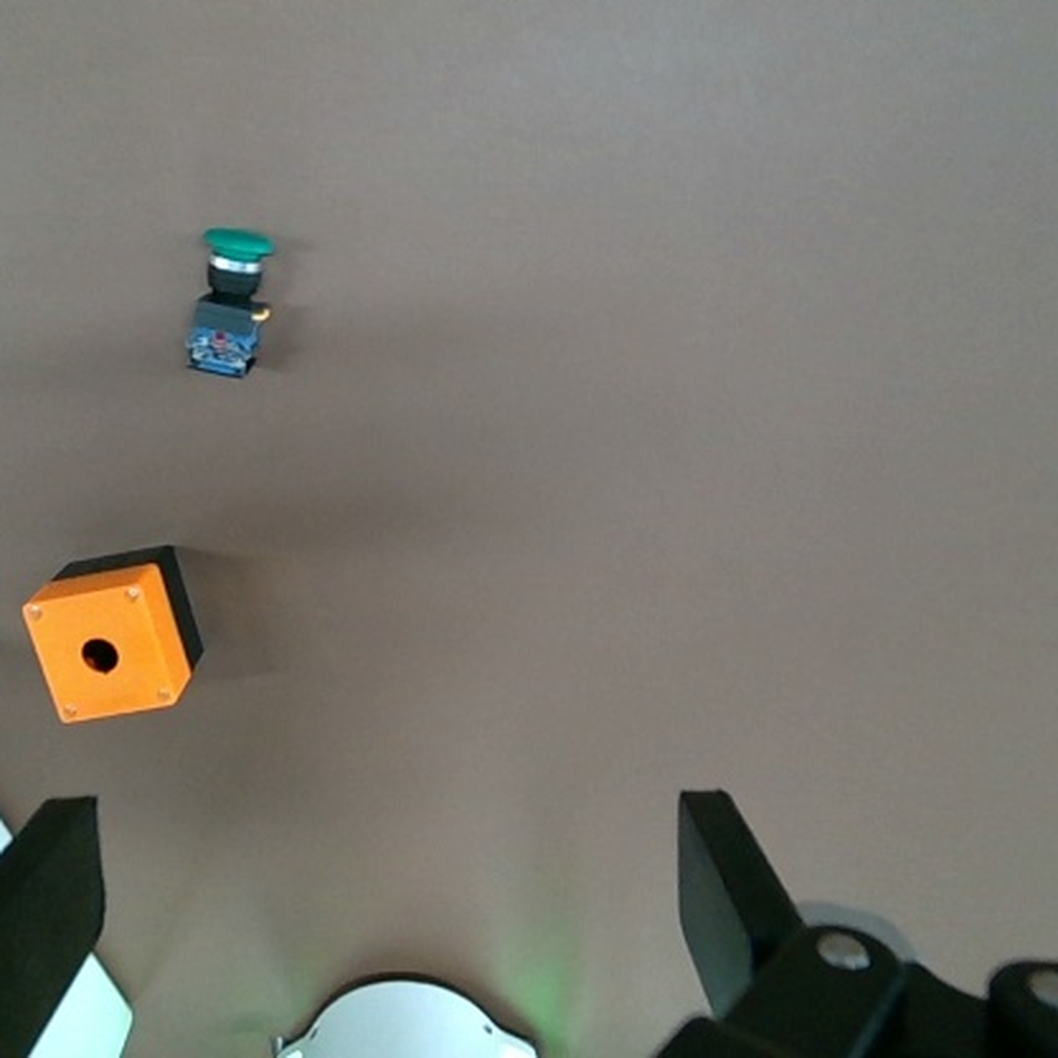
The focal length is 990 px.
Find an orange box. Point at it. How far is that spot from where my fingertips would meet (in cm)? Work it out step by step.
Where the fingertips would meet: at (390, 810), depth: about 16.4 cm
Orange box: at (112, 633), depth: about 56.0 cm
Forward = object depth - fingertip depth = 56.0 - 16.4 = 39.6 cm
Right of the fingertips: about -18.5 cm
Down from the fingertips: about 4.3 cm
Straight-line distance = sqrt(forward^2 + right^2 + down^2) = sqrt(39.6^2 + (-18.5)^2 + 4.3^2) = 43.9 cm
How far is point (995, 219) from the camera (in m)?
0.55
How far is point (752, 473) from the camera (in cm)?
59.0
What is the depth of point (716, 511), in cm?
59.8
